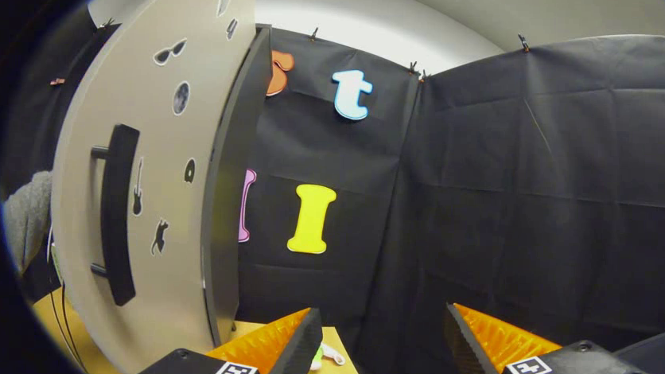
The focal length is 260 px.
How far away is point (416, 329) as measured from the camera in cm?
79.8

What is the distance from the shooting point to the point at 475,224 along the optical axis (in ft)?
2.287

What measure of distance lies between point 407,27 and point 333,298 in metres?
1.623

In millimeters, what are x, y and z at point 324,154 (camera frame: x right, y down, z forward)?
(-34, -139, 964)

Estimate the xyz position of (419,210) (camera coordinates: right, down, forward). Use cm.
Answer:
(33.1, 10.2, 92.7)

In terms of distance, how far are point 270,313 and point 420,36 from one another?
1.738 metres

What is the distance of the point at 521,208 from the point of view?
1.854 ft

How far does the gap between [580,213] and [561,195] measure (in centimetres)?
8.1

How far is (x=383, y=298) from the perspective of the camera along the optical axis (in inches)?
38.97

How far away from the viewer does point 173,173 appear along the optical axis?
0.278 meters

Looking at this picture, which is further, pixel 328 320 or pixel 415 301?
pixel 328 320

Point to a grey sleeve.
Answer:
(26, 216)

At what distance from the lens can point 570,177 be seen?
1.452 ft

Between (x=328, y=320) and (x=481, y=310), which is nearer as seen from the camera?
(x=481, y=310)

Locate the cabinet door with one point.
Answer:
[147, 181]

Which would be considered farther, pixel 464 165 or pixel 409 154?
pixel 409 154

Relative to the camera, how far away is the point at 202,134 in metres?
0.352

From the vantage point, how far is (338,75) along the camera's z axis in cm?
96.6

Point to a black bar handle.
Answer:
[117, 212]

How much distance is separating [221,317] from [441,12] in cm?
201.9
